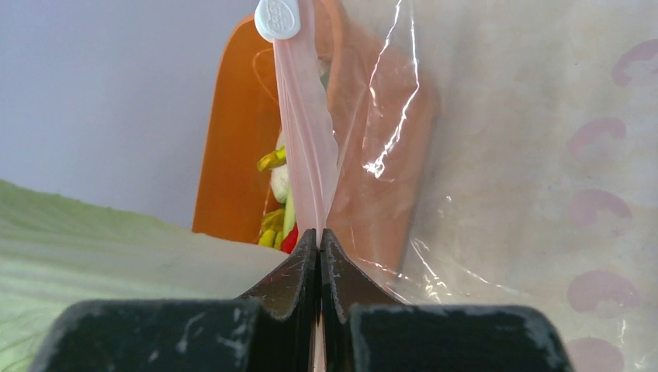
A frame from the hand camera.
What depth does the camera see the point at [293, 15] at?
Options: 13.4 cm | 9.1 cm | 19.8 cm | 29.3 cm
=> 13.4 cm
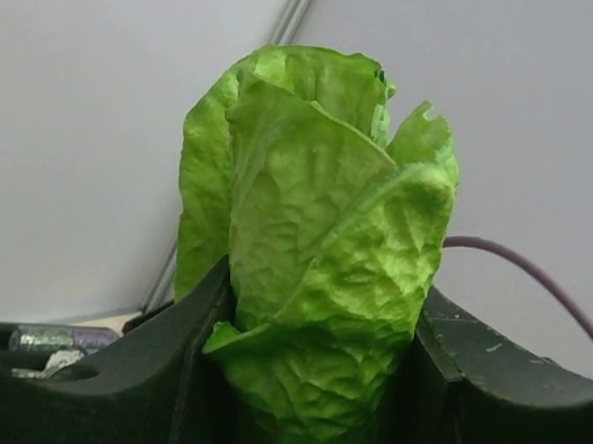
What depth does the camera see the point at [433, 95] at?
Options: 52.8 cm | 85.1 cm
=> 85.1 cm
